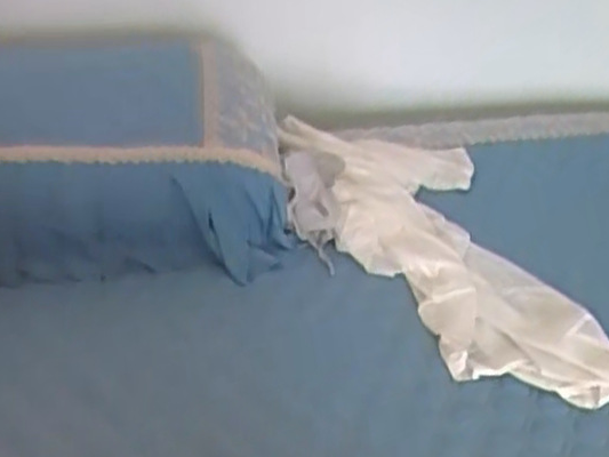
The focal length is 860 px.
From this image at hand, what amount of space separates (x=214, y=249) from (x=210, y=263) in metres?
0.020

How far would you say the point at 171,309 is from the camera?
3.320 ft

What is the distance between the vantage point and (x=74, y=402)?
2.964 ft

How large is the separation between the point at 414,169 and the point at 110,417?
22.72 inches

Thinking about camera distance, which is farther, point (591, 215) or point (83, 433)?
point (591, 215)

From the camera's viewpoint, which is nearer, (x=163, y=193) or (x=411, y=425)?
(x=411, y=425)

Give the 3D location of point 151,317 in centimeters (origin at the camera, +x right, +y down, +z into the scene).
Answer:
(-17.9, 10.4, 100.8)

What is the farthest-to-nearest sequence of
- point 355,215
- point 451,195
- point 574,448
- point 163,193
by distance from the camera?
point 451,195, point 355,215, point 163,193, point 574,448

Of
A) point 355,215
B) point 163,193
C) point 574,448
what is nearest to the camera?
point 574,448

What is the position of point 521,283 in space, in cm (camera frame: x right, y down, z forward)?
(26.8, 6.9, 105.8)

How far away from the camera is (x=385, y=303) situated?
1.008 metres

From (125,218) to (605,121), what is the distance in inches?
32.80

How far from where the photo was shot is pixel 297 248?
1.096 m

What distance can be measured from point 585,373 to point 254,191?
1.434 ft

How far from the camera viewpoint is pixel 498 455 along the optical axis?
0.826m

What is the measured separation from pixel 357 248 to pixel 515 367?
25.8 cm

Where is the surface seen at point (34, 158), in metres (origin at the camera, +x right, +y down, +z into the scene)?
(-0.316, -0.082, 1.012)

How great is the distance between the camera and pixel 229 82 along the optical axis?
1.043m

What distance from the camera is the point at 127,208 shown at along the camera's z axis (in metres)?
1.000

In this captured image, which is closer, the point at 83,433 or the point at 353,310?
the point at 83,433

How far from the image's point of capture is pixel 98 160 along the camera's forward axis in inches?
40.36

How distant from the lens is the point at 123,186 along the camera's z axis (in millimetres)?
993

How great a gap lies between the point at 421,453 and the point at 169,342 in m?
0.318
